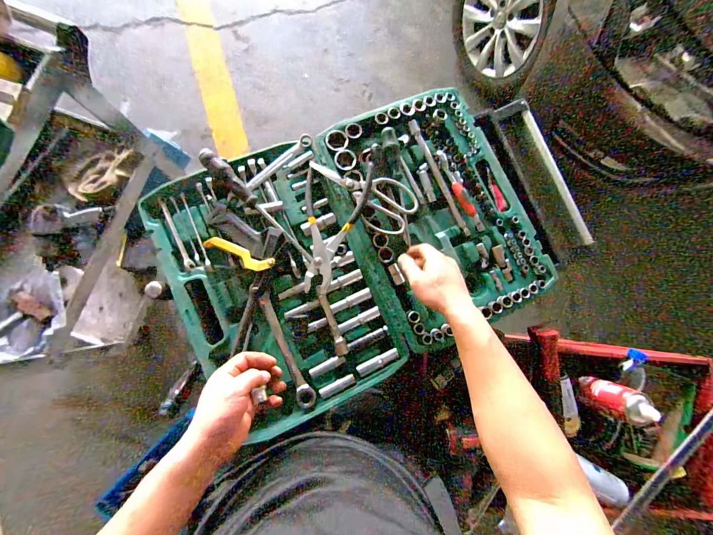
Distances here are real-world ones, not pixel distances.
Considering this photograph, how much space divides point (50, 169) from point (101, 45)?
774mm

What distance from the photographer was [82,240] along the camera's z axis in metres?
0.842

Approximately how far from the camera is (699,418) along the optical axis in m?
0.661

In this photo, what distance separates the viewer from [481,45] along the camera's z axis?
1.406 meters

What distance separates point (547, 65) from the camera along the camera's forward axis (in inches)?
45.91

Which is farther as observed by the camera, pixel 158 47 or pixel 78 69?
pixel 158 47

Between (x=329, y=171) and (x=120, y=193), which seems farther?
(x=120, y=193)

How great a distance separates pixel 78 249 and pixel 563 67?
5.683ft

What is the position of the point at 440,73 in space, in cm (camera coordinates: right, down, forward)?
(41.9, -96.6, 149.4)

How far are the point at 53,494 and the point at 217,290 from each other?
1.213 meters

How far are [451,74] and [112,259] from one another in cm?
170.6

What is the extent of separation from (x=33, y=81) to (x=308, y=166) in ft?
1.771

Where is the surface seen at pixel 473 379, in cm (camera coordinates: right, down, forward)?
(15.2, 14.6, 39.0)

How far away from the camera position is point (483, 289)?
55.3 cm

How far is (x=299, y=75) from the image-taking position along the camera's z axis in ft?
4.724

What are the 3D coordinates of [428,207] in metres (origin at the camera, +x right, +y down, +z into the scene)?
(0.137, -0.113, 0.569)

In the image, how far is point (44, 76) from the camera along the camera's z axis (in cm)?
57.4

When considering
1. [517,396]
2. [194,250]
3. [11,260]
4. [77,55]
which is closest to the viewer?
[517,396]

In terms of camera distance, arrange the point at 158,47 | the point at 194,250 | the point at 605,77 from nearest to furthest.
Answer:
the point at 194,250 < the point at 605,77 < the point at 158,47

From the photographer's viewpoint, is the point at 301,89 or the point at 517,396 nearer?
the point at 517,396

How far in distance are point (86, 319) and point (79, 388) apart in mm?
245

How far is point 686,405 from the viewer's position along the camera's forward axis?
2.190 feet

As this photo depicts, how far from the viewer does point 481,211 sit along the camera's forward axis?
567 millimetres
